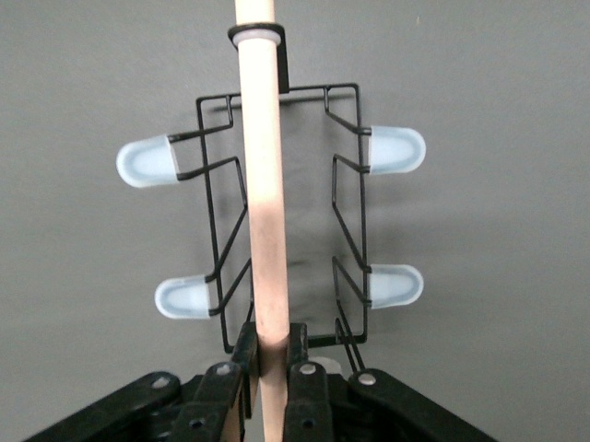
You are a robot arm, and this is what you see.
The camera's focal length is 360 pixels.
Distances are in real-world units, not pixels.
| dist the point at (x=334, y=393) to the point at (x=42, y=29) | 361 mm. |
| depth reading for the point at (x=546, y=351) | 348 mm. |
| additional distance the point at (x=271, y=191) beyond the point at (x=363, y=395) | 27 mm. |
